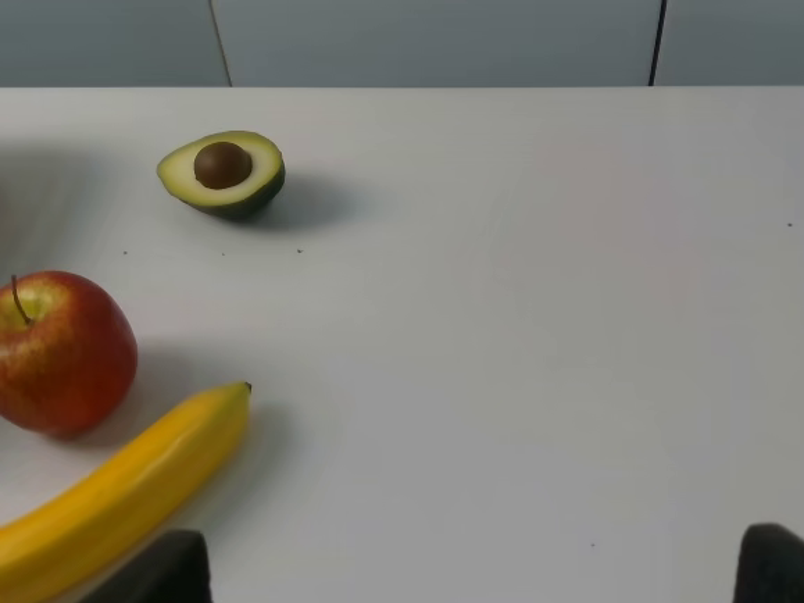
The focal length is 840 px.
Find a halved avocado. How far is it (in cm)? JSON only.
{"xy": [222, 171], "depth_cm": 54.8}
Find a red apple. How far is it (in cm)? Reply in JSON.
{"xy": [61, 352], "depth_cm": 41.2}
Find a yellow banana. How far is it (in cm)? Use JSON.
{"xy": [118, 492], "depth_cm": 39.4}
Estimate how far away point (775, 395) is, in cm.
46.6
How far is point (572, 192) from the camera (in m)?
0.583
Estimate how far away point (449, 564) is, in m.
0.402
